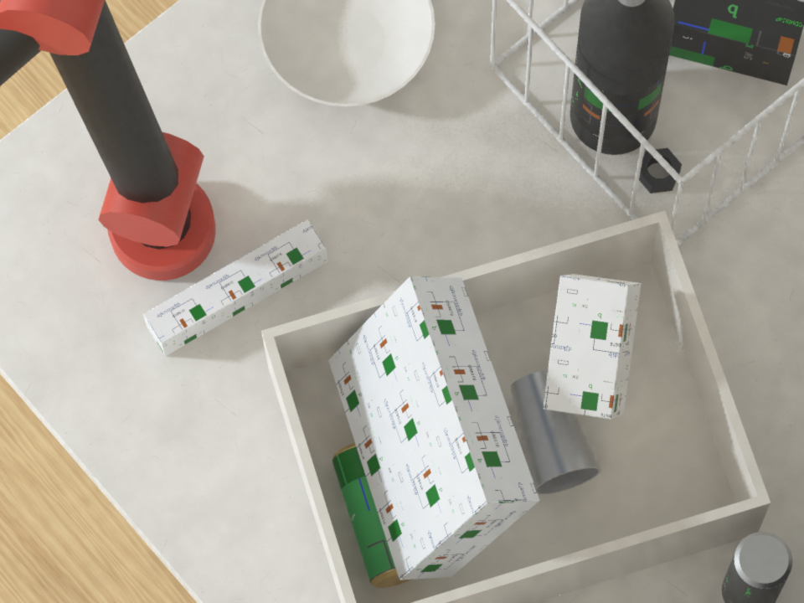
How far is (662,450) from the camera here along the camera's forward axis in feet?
9.223

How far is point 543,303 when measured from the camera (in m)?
2.860

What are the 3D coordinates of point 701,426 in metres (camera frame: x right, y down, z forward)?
(0.290, 0.121, 2.818)

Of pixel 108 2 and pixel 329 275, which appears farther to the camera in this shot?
pixel 108 2

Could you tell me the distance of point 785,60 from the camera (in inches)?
113.29

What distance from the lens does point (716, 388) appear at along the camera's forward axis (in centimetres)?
272.0

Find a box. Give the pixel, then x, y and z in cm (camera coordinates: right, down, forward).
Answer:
[236,287], at (-16.1, -1.3, 282.9)

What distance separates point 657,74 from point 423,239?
30.0 centimetres

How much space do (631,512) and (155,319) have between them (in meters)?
0.496

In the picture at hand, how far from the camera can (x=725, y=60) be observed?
9.572 ft

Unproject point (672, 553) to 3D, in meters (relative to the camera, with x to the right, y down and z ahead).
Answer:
(0.256, 0.238, 2.749)

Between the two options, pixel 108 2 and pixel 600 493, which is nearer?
pixel 600 493

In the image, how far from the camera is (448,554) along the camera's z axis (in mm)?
2672

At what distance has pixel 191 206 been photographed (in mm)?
2863

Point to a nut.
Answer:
(658, 182)

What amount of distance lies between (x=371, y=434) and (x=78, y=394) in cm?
30.8

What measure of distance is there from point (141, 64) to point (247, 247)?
0.226 m

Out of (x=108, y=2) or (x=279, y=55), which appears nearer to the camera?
(x=279, y=55)

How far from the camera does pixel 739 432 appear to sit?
2695 millimetres
